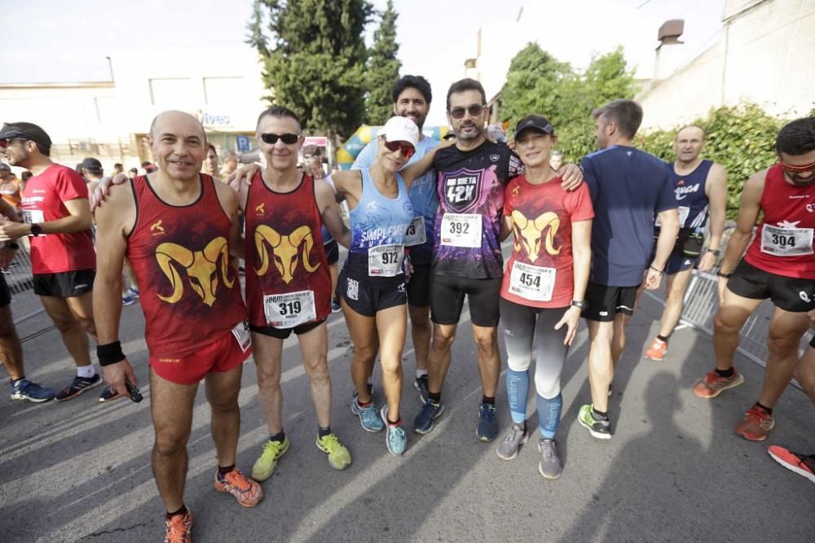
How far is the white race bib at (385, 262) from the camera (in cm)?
248.8
